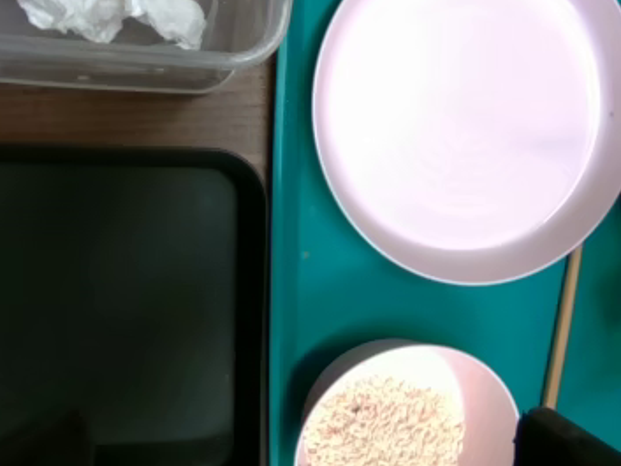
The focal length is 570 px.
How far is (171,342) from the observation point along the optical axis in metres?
0.301

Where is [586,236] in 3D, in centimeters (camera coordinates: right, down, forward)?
(15.4, 0.2, 31.9)

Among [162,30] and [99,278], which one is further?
[99,278]

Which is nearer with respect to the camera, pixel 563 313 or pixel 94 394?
pixel 94 394

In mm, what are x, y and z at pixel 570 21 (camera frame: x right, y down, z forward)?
(144, -117, 315)

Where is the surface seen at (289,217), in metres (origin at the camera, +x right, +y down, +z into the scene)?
(-0.011, -0.008, 0.301)

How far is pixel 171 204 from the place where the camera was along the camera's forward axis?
0.960 ft

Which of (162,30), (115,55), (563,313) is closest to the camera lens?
(115,55)

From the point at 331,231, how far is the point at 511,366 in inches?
5.48

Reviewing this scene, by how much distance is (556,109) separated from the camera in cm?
32.4

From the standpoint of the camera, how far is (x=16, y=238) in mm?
280

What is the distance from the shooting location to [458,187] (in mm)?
319

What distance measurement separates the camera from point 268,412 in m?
0.302

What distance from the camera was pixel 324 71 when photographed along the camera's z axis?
0.284 metres

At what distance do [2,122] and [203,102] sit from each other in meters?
0.096

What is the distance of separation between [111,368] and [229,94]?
0.155 m

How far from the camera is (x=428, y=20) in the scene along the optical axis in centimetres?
30.2

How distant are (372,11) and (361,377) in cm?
19.3

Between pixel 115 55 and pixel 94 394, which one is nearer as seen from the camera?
pixel 115 55

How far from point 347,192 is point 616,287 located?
184 millimetres

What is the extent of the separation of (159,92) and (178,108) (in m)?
0.012

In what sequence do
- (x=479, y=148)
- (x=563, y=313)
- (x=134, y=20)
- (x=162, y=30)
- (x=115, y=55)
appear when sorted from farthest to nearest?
(x=563, y=313)
(x=479, y=148)
(x=134, y=20)
(x=162, y=30)
(x=115, y=55)

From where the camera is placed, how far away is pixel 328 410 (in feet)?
1.011
